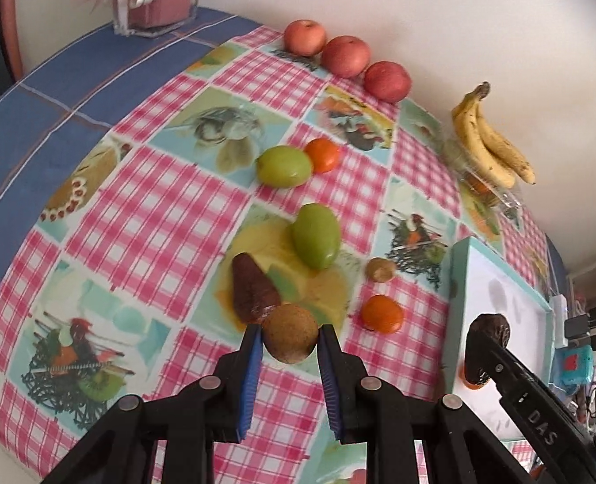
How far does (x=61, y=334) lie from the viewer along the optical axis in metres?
0.134

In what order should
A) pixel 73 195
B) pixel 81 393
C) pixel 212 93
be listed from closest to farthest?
1. pixel 81 393
2. pixel 73 195
3. pixel 212 93

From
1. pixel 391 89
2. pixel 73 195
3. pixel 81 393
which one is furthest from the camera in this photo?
pixel 391 89

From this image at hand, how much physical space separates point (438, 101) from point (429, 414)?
0.533 m

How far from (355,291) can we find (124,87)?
0.349 m

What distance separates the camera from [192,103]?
10.14 inches

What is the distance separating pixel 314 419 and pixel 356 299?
4.22 inches

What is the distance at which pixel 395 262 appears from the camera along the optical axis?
10.24 inches

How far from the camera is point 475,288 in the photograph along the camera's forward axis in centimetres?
28.7

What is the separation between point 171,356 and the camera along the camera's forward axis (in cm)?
16.2

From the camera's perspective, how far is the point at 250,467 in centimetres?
14.2

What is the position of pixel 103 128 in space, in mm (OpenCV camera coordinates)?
(-199, -123, 210)

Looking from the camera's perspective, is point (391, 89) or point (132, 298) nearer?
point (132, 298)

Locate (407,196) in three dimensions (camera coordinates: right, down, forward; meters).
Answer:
(0.130, -0.055, 0.302)

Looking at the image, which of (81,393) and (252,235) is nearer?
(81,393)

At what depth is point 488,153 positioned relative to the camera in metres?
0.324

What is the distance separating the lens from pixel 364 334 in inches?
8.59

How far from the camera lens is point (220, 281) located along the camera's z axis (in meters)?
0.195

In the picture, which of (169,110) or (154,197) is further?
(169,110)

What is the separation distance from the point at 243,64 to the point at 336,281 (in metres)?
0.308

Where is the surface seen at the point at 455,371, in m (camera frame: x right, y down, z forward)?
(0.148, 0.117, 0.200)

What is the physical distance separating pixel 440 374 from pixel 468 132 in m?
0.322

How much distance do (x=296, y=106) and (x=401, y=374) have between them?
0.312 metres
